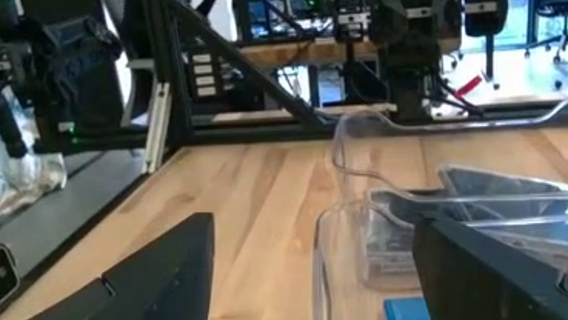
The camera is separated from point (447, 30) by 54.7 centimetres.
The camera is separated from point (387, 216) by 48.3 centimetres.
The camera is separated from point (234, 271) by 44.5 centimetres.
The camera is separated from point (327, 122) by 78.8 centimetres.
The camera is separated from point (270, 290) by 41.1 centimetres.
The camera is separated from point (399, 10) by 55.5 centimetres.
